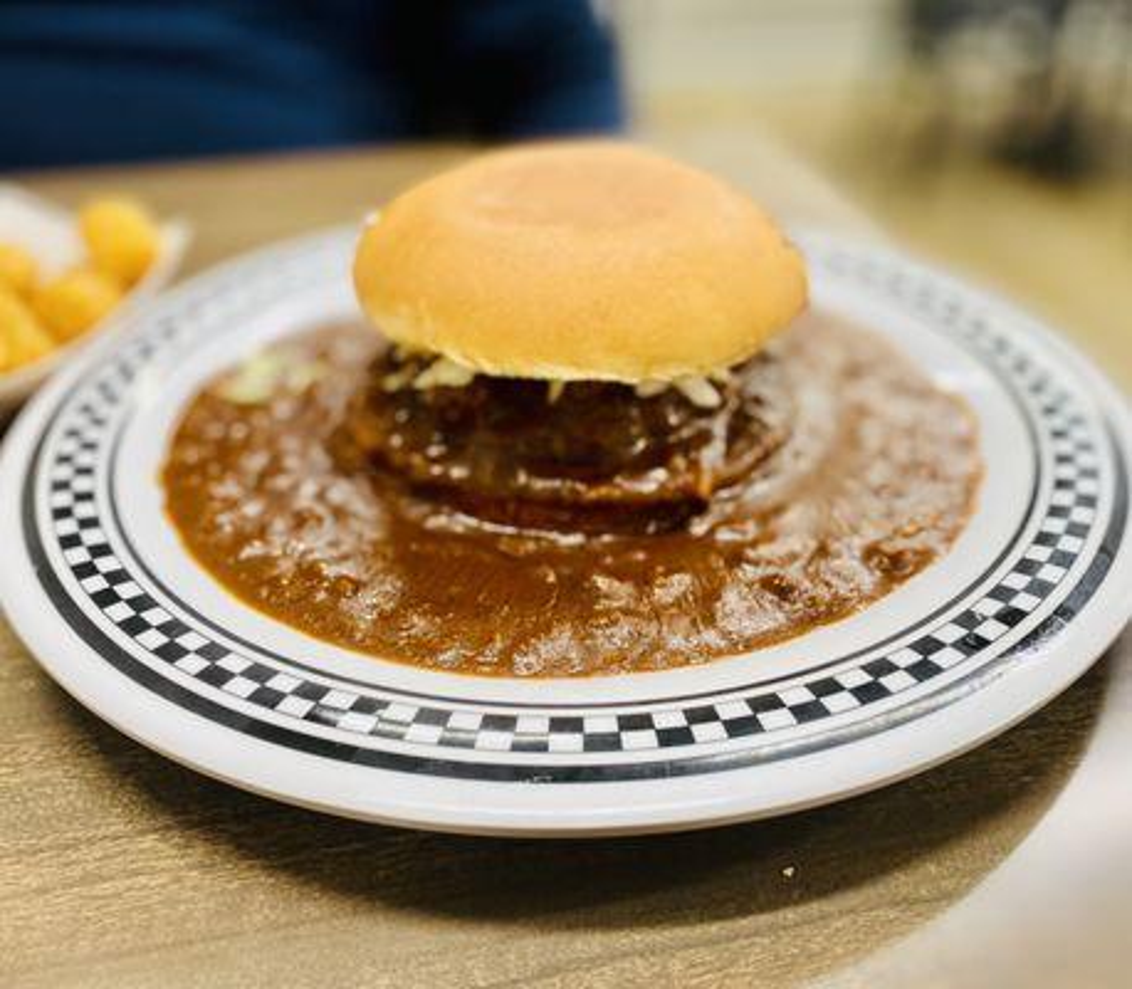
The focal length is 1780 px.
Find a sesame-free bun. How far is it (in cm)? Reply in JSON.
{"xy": [577, 265], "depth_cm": 40.1}
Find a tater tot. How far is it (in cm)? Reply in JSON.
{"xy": [119, 238], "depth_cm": 51.2}
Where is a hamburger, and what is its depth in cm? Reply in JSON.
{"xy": [572, 339], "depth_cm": 39.7}
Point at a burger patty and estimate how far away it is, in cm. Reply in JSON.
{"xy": [567, 446], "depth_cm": 41.9}
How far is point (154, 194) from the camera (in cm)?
62.7
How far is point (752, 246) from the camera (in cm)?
41.7
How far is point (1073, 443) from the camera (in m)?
0.42
